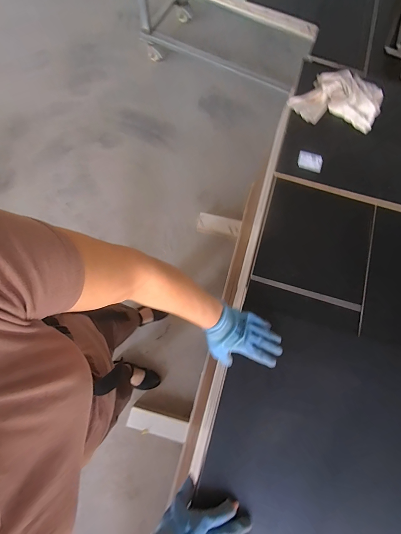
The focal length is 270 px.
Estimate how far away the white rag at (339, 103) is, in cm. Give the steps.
Edges: (291, 96), (379, 114)
Actual size ≈ 25.1 cm
Apparent size = √((379 - 291)² + (114 - 96)²) = 90 px
Depth = focal length × actual size / apparent size = 270 × 25.1 / 90 = 75.3 cm
